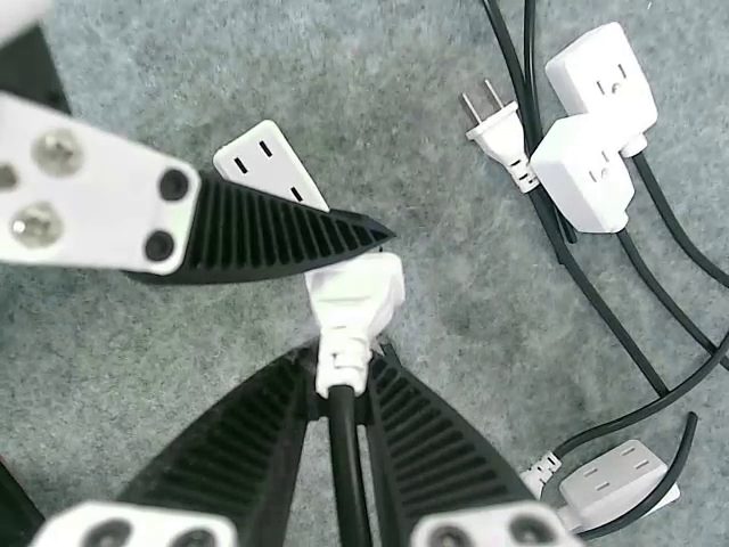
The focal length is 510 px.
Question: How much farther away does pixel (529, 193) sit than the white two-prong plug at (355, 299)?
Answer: 0.104 m.

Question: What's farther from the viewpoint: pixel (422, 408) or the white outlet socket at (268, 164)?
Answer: The white outlet socket at (268, 164) is further.

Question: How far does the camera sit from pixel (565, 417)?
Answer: Estimated at 0.266 m.

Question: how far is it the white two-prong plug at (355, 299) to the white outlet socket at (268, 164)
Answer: About 0.097 m.

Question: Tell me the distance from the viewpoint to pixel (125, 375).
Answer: Maybe 0.235 m.

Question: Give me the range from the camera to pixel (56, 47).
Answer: Around 0.212 m.

